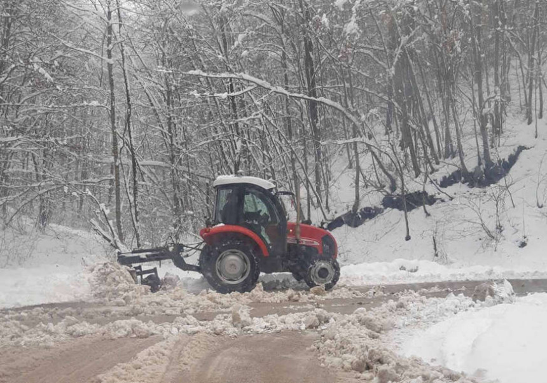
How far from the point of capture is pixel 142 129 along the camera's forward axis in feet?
81.4

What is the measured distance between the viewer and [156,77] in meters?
22.8

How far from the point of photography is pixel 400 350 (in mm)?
6879

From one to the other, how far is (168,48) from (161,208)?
6115 millimetres

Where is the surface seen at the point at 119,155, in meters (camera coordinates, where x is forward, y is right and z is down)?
(20.73, -5.13, -1.20)

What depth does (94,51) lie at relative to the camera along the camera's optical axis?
20.1 meters

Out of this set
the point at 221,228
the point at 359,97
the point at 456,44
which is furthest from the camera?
the point at 359,97

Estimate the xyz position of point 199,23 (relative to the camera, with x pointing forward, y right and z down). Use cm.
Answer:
(2212, -263, -597)

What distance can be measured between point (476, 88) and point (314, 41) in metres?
9.02

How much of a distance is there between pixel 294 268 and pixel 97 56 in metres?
10.1

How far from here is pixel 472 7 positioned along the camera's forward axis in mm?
20188

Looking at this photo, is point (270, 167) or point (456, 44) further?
point (270, 167)

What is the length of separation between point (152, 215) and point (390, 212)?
905cm

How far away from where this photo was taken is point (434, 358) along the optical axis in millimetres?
6219

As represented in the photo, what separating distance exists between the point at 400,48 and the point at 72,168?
1205cm

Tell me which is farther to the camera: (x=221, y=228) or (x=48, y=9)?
(x=48, y=9)

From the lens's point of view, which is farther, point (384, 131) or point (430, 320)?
point (384, 131)

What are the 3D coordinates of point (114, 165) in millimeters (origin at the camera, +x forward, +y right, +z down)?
(19594, -4990, -810)

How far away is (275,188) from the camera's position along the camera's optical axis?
1283cm

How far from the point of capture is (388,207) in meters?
20.7

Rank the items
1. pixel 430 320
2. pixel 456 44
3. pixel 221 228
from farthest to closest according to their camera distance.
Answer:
1. pixel 456 44
2. pixel 221 228
3. pixel 430 320

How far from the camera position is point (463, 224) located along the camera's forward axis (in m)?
18.1

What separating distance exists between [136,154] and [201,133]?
361cm
